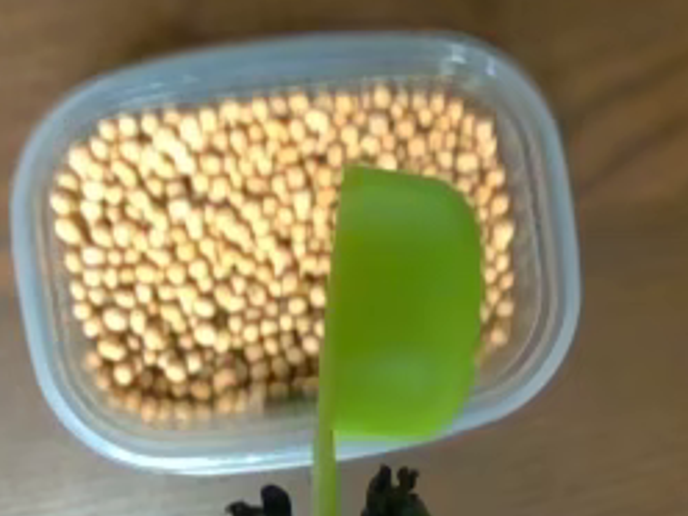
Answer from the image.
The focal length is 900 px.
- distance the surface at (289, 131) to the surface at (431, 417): 17 centimetres
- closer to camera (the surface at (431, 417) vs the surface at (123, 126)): the surface at (431, 417)
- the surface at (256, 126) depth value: 28 centimetres
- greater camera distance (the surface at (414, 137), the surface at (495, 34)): the surface at (495, 34)
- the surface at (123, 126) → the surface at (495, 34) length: 15 centimetres
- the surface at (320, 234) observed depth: 28 centimetres
